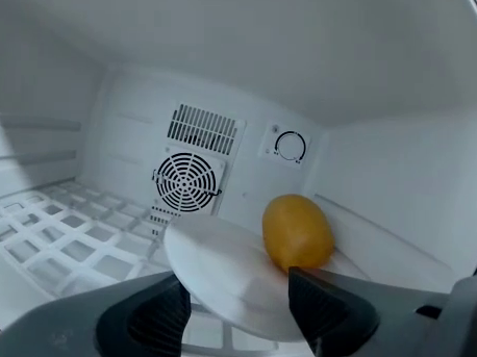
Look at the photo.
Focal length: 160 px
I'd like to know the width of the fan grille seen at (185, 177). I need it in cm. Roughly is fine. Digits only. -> 8
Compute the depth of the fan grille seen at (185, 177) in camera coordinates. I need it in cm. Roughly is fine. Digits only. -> 19
